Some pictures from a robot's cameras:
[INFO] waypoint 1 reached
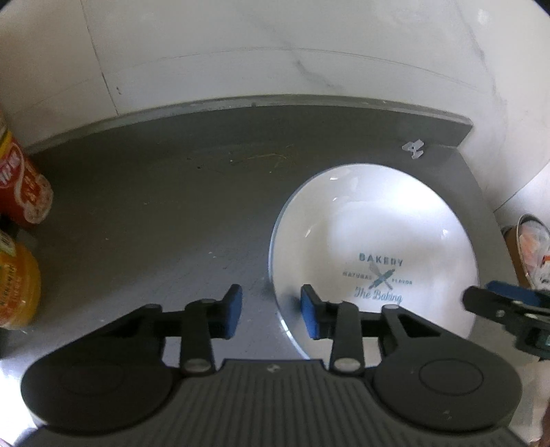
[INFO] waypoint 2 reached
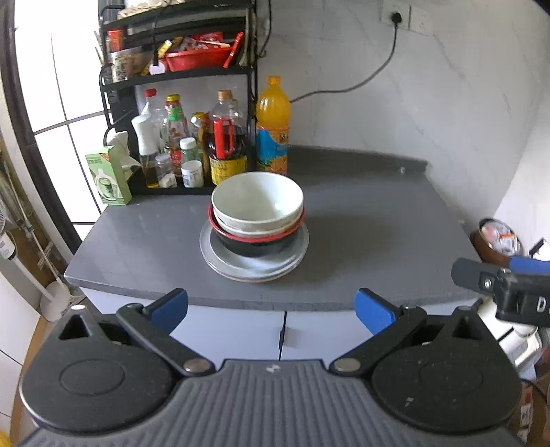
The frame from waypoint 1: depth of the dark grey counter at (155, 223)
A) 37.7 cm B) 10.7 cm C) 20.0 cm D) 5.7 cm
C
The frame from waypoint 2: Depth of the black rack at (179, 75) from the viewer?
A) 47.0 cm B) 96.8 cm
A
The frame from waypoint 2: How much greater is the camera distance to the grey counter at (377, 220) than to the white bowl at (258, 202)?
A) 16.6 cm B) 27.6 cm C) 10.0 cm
C
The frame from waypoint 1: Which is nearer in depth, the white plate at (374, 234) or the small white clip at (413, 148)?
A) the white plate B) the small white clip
A
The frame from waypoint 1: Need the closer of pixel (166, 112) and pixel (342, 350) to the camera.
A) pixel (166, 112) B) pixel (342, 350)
B
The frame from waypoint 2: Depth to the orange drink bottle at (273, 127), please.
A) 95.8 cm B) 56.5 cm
B
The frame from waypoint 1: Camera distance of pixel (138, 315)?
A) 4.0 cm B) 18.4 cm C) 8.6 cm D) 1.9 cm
C
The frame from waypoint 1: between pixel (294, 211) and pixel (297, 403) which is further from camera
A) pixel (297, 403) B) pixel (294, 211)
B
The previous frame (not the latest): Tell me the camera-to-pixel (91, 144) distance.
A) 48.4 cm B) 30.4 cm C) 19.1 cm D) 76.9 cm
C
